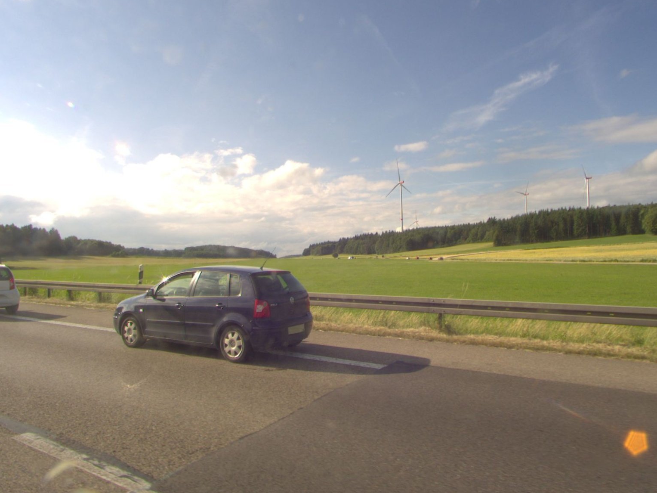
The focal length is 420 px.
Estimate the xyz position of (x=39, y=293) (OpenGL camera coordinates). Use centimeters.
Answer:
(-1249, -195, -1823)

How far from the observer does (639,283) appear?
146 ft

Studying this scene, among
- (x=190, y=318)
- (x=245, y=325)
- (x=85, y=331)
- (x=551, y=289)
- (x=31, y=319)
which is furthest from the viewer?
(x=551, y=289)

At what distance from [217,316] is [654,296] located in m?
37.2

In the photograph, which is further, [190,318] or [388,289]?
[388,289]

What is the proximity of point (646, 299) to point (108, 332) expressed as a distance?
35.1 m

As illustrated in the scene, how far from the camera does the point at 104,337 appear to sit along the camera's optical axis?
856 centimetres

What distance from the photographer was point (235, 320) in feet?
20.9

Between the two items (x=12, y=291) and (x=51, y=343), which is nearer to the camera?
(x=51, y=343)

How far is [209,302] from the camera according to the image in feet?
21.7

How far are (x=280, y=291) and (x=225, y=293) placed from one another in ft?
3.72

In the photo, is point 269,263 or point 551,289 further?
point 551,289

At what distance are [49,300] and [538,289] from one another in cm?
3967

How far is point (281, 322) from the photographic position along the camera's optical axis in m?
6.42

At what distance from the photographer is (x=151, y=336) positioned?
23.7ft

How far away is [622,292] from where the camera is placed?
36048 mm

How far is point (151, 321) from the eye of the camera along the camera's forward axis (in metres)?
7.30

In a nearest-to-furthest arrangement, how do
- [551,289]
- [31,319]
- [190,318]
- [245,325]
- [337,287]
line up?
1. [245,325]
2. [190,318]
3. [31,319]
4. [551,289]
5. [337,287]

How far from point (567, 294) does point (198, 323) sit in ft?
119

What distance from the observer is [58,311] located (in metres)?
13.1

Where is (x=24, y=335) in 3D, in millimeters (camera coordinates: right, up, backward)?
(-6378, -1786, -8831)

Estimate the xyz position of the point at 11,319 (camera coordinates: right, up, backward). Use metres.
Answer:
(-8.46, -1.87, -11.26)

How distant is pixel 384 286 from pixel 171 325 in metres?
43.4
